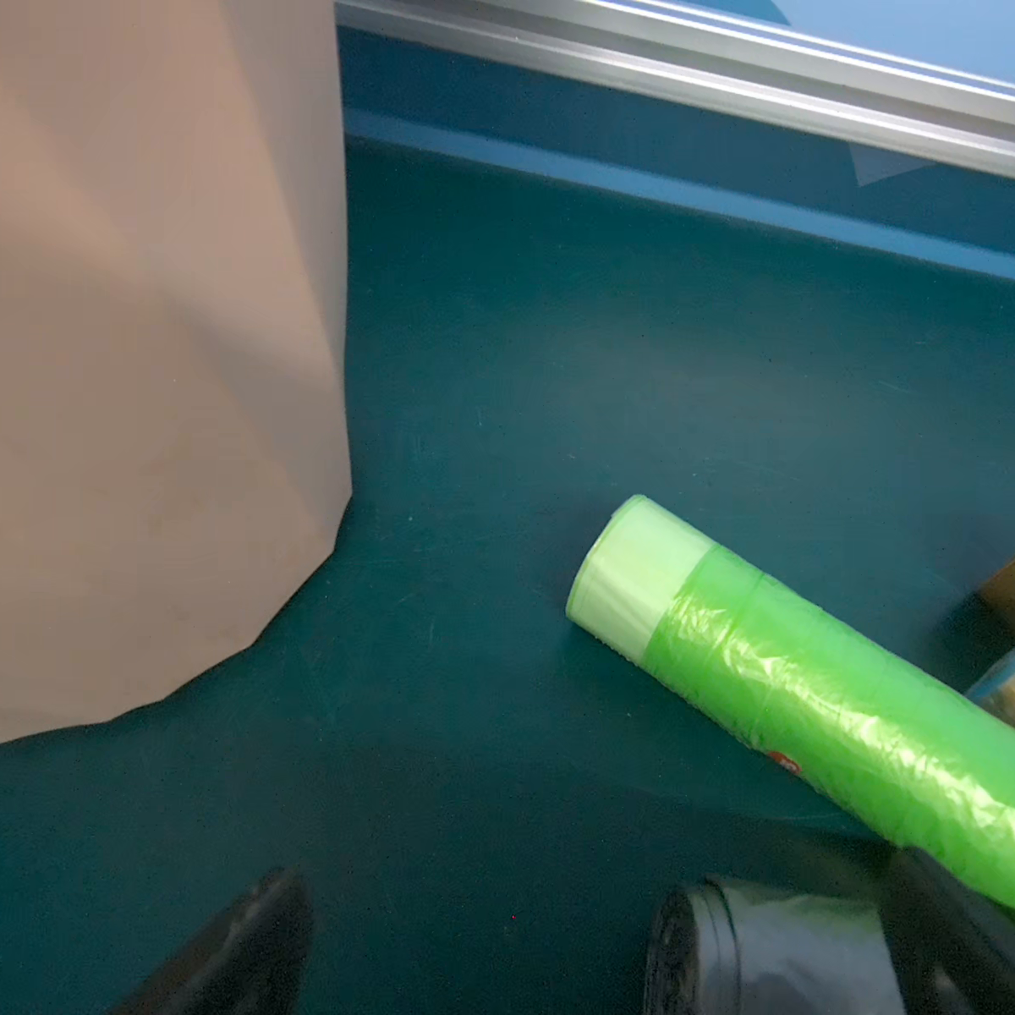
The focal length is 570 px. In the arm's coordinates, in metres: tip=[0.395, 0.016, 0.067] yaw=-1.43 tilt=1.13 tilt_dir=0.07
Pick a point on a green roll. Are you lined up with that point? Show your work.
Green roll: at (949, 784)
Spot straight below the gripper: (553, 908)
Offset right in the picture ≈ 0.093 m
Offset up in the picture ≈ 0.021 m
Picture right, in the arm's axes = (cos(yaw), sin(yaw)) = (cos(-1.43), sin(-1.43)) = (0.140, -0.990)
Picture up, in the arm's axes = (-sin(yaw), cos(yaw)) = (0.990, 0.140)
Move = offset right * picture right + offset up * picture up = 0.093 * (0.140, -0.990) + 0.021 * (0.990, 0.140) = (0.034, -0.089) m
Target = tip + move = (0.395, 0.016) + (0.034, -0.089) = (0.429, -0.073) m
Length of the move = sqrt(0.034^2 + (-0.089)^2) = 0.095 m
Lined up (within 0.02 m)? 0.095 >= 0.02, so no
